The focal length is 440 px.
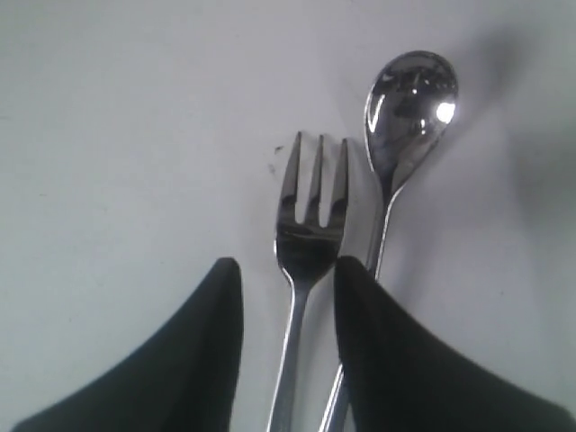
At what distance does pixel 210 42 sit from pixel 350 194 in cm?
8.4

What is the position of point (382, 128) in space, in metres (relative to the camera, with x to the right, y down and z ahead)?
(0.033, -0.023, 0.150)

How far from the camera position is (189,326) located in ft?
0.308

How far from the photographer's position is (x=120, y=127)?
17.7 centimetres

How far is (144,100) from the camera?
0.584 ft

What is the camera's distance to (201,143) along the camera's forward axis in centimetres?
17.6

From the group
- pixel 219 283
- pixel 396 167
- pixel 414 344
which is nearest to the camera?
pixel 414 344

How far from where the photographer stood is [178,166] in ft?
0.572

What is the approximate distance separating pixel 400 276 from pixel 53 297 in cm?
13.1

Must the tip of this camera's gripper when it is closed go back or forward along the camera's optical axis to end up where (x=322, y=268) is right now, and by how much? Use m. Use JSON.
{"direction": "forward", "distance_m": 0.031}

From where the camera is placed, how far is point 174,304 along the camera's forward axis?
16.7cm

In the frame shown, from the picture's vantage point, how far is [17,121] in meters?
0.177

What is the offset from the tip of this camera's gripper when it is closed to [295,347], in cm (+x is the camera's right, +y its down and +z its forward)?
(0.2, 2.2, 4.3)

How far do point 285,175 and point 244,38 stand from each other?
0.060 meters

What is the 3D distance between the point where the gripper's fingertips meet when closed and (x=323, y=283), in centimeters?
5.1

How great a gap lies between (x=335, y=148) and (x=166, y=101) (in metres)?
0.070

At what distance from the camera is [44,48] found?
0.592 ft

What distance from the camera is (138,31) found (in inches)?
7.13

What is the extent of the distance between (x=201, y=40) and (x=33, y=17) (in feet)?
0.225

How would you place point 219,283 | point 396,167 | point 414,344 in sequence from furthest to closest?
1. point 396,167
2. point 219,283
3. point 414,344

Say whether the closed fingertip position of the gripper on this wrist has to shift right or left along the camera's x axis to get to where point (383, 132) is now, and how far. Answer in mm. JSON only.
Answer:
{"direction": "right", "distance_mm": 31}

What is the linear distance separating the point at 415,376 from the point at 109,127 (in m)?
0.151

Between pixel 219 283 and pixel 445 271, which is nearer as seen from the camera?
pixel 219 283

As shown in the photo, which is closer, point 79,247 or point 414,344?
point 414,344

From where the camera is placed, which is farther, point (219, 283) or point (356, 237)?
point (356, 237)

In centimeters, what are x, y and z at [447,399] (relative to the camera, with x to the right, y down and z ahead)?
(2.2, 2.8, 6.1)

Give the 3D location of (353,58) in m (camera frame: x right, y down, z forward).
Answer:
(0.027, -0.056, 0.180)
